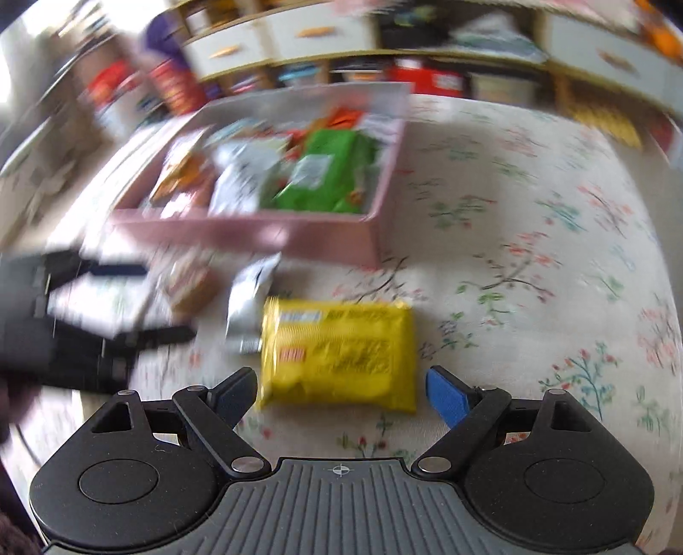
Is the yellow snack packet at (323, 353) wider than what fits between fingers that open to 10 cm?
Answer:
No.
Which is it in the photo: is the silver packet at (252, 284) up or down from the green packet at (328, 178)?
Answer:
Down.
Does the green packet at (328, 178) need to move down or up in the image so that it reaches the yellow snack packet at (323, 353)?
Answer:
Down.
